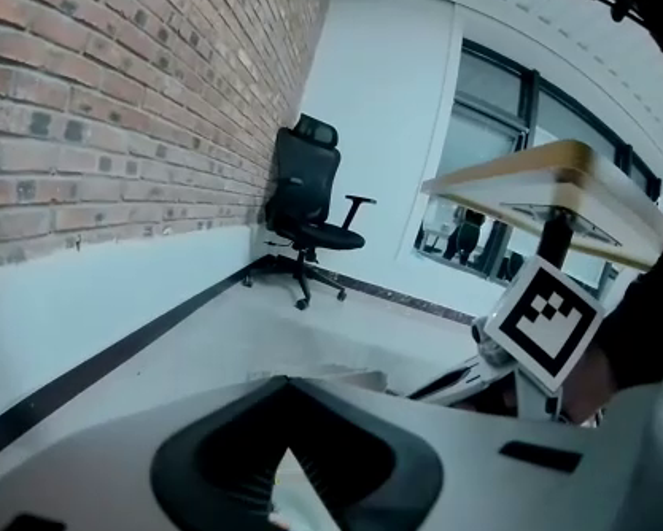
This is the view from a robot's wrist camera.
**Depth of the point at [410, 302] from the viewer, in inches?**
78.6 inches from the camera.

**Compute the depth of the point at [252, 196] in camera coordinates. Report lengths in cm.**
132.4 centimeters from the camera.

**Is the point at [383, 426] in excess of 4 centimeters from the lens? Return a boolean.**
True

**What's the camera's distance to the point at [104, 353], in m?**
It's 0.435 meters away.

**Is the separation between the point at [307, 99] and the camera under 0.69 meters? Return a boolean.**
False

